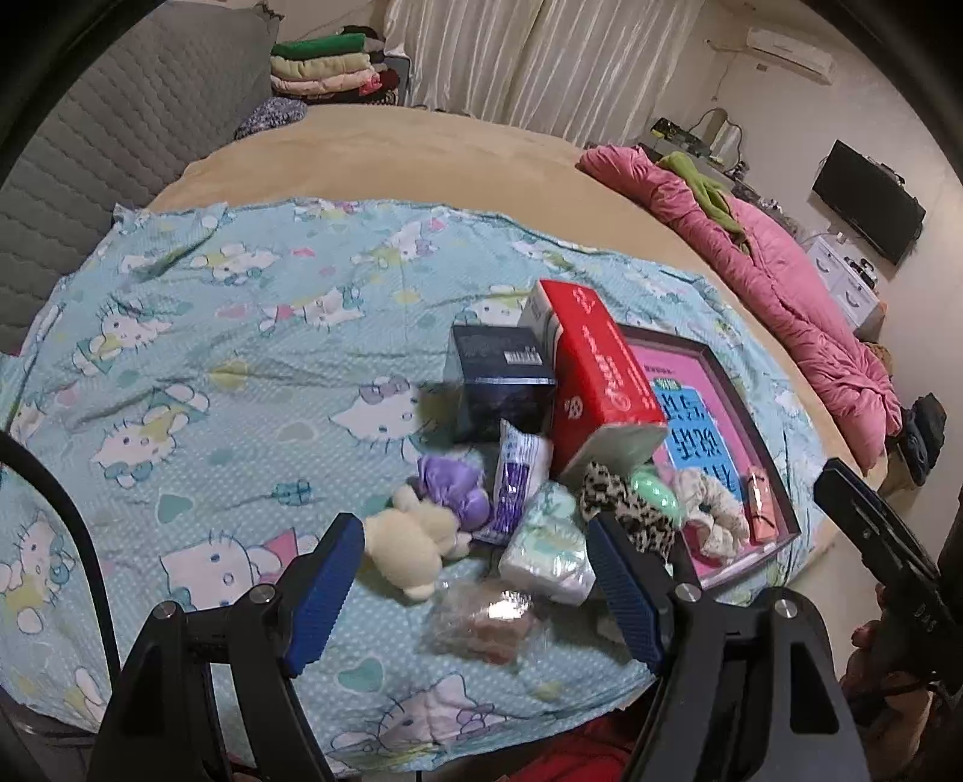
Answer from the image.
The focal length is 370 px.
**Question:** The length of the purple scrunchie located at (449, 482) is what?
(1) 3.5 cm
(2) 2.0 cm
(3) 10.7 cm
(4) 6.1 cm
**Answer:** (4)

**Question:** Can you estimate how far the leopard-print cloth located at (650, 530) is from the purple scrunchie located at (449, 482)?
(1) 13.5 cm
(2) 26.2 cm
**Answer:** (1)

